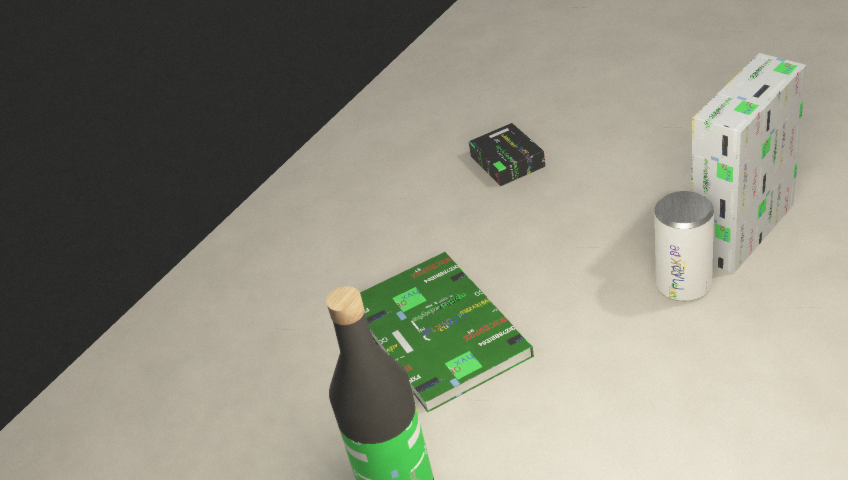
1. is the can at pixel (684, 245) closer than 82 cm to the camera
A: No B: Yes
A
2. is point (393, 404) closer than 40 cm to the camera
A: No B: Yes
A
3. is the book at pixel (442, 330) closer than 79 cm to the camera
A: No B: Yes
A
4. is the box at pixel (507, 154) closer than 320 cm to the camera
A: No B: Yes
B
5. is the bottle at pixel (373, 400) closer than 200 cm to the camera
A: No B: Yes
B
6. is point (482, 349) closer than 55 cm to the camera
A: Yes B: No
B
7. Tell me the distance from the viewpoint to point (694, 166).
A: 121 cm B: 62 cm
A
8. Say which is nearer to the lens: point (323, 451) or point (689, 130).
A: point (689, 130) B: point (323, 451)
B
